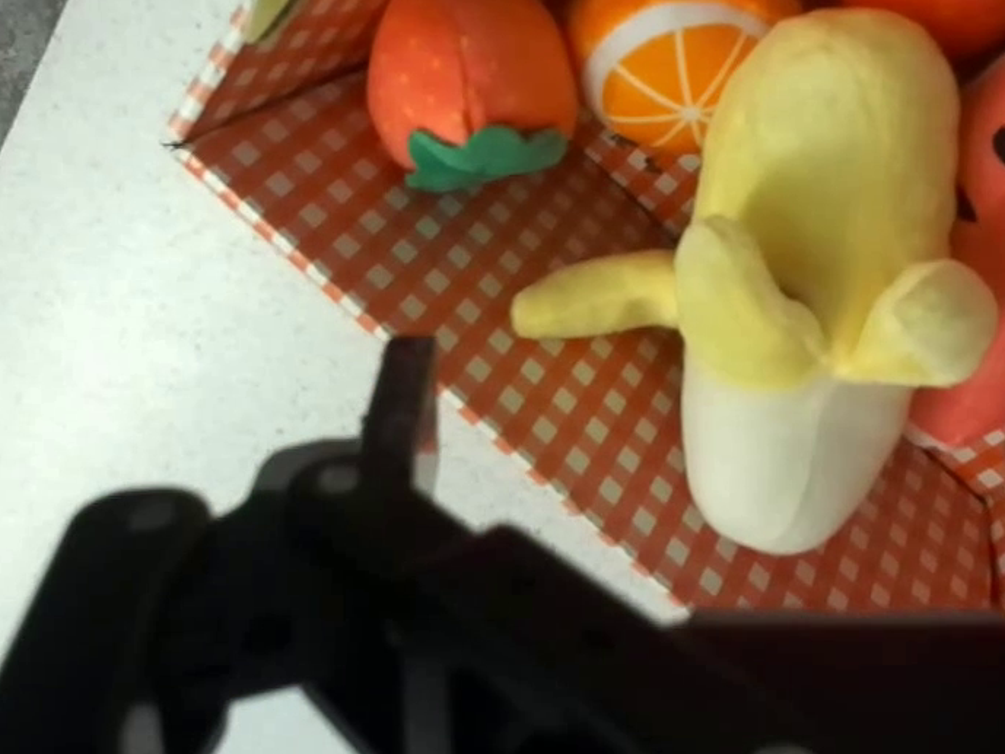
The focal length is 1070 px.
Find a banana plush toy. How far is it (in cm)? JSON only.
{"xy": [817, 296], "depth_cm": 21.8}
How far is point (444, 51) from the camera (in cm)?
23.6
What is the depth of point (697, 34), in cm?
23.7
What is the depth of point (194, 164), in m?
0.242
